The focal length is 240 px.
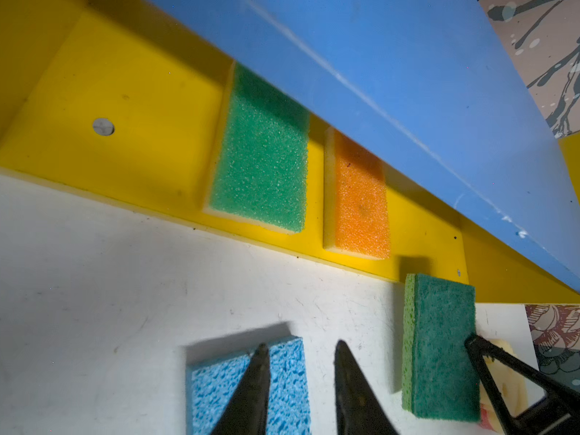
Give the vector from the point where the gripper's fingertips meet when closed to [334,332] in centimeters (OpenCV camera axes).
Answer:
(3.6, 4.5, 12.0)

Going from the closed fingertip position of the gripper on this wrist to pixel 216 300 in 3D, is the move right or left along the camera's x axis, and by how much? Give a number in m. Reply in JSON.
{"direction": "left", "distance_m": 0.052}

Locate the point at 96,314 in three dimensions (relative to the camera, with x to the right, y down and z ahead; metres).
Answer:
(-0.100, 0.047, 0.133)

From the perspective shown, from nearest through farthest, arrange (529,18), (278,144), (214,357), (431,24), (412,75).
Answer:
(412,75), (431,24), (214,357), (278,144), (529,18)

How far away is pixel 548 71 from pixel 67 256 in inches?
28.79

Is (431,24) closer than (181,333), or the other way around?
(431,24)

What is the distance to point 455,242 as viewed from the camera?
36.4 cm

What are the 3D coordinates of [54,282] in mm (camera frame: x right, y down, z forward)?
(-116, 30, 127)

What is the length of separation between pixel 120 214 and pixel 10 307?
0.189 ft

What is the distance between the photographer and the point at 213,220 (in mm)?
165

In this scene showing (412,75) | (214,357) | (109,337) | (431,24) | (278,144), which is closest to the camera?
(412,75)

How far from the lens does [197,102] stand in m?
0.177

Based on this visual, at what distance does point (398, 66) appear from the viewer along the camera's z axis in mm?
72

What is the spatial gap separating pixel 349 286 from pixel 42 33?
25.6 centimetres

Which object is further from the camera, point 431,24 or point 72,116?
point 72,116

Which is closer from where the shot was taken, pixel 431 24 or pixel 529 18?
pixel 431 24

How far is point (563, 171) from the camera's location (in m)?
0.268

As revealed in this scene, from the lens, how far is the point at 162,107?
0.534 ft

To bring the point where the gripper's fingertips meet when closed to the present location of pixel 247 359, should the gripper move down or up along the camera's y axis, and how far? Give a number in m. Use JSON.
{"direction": "down", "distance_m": 0.033}

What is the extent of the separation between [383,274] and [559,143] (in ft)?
1.024

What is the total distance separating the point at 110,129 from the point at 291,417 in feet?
0.651

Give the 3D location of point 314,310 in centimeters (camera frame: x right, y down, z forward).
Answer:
(2.2, 7.4, 20.9)

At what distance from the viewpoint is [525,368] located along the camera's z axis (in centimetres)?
20.5

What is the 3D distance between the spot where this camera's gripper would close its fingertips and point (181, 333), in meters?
0.090

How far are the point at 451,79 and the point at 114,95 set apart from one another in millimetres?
180

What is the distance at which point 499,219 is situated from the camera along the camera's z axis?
103 millimetres

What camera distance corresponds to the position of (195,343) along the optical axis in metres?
0.155
